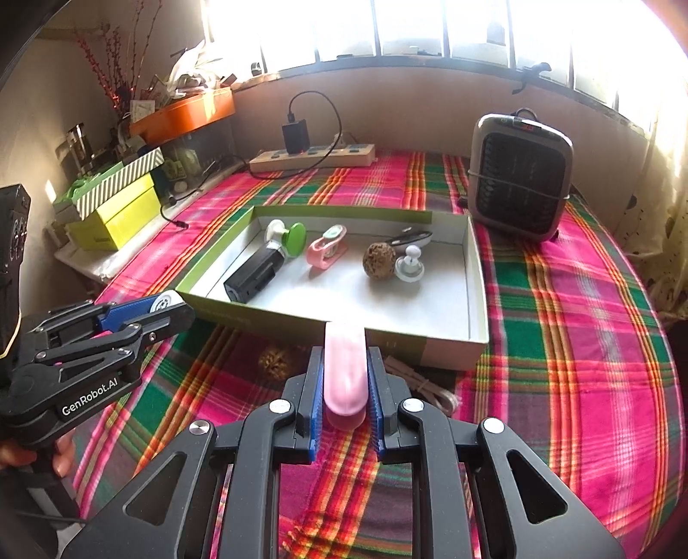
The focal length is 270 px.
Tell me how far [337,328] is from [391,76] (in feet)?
1.77

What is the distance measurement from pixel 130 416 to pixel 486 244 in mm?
383

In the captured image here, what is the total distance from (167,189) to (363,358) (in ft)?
2.23

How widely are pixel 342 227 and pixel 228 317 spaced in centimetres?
13.7

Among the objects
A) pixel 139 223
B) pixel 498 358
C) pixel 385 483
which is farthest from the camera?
pixel 139 223

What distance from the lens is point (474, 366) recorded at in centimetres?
15.1

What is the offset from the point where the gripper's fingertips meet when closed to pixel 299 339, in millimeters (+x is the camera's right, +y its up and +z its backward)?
(-31, 1, -51)

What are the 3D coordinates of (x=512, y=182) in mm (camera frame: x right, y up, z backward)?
(177, 110, -217)

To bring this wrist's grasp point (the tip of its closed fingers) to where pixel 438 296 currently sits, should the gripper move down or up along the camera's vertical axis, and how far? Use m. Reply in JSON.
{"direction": "up", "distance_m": 0.030}

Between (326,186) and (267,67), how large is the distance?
1.366ft

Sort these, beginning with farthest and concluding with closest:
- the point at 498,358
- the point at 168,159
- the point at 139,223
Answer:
the point at 168,159, the point at 139,223, the point at 498,358

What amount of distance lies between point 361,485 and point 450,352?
3.70 inches

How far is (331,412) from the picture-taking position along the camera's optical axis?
91 millimetres

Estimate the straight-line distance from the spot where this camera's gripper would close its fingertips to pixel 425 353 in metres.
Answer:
0.06

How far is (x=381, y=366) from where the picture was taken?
10.1 cm

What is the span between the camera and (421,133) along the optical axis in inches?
18.49

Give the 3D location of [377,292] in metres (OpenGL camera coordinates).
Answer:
(0.029, -0.004, -0.219)

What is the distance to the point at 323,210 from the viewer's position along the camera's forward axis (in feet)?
0.89

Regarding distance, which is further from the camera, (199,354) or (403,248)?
(403,248)

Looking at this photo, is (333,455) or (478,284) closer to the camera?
(333,455)

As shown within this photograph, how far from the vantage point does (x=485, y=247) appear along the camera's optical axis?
9.85 inches

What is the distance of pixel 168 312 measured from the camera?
0.14 metres

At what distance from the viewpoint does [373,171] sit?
42.3 cm

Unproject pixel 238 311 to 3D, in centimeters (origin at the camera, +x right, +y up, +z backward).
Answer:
(-7.4, -1.6, -17.9)

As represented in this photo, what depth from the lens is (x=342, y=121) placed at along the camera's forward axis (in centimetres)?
50.0

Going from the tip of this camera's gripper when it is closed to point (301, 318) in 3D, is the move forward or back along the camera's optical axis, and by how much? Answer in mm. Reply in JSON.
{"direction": "forward", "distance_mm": 32}
